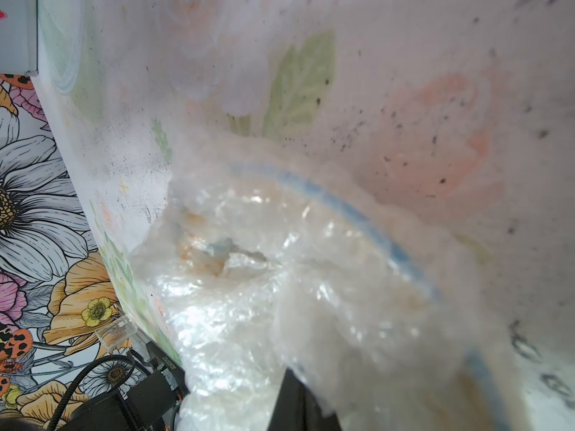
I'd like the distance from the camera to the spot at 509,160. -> Close to 6.6cm.
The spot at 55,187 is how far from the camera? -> Roughly 54.0cm from the viewpoint.
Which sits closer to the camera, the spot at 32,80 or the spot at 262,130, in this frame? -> The spot at 262,130, by the look of it.
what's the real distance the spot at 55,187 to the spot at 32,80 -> Close to 18.6cm.
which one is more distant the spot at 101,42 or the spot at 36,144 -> The spot at 36,144 sits farther back.
